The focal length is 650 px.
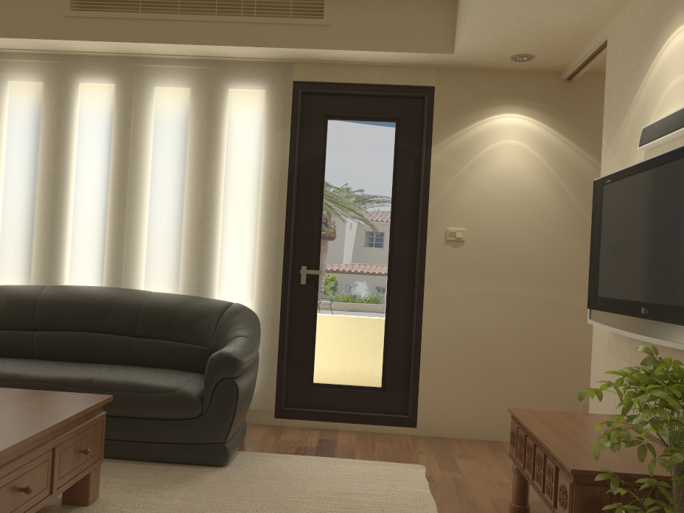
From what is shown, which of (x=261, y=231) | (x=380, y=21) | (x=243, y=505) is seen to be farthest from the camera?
(x=261, y=231)

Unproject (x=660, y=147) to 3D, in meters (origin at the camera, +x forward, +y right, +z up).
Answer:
(2.95, 1.43, 0.49)

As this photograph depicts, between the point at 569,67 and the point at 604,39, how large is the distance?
1.98ft

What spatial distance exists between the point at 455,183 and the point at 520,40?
3.45 ft

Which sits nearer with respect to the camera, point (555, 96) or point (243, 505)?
point (243, 505)

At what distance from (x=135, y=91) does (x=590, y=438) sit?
3.75m

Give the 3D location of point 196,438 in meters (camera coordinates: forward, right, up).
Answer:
(3.61, -0.81, -1.01)

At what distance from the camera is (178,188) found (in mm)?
4685

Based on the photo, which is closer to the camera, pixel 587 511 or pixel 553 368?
pixel 587 511

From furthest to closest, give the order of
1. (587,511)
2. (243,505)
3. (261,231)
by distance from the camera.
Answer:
(261,231), (243,505), (587,511)

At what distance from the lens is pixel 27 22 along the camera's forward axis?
176 inches

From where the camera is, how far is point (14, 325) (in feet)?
14.0

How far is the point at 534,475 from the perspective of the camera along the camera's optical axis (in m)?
2.80

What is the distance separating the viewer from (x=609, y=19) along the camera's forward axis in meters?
3.65

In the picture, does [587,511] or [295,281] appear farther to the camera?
[295,281]

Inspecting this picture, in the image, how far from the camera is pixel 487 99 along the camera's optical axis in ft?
15.2

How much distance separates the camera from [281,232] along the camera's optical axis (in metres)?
4.65

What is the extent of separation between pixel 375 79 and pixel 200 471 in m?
2.85

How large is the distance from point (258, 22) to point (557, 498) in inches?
135

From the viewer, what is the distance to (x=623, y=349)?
3240mm

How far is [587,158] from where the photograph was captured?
460 centimetres

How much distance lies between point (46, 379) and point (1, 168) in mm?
1914

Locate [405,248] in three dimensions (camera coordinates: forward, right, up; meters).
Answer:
(4.66, 0.45, 0.05)
